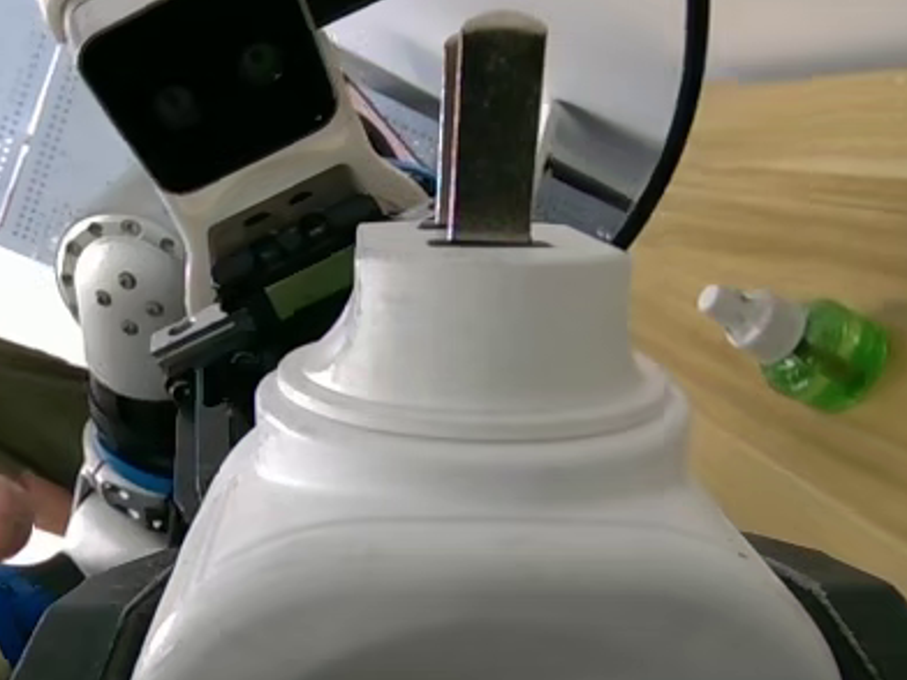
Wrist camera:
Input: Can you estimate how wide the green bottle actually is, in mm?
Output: around 38mm
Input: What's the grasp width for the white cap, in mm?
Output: around 25mm
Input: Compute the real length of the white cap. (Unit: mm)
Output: around 43mm
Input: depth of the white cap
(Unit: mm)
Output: around 367mm
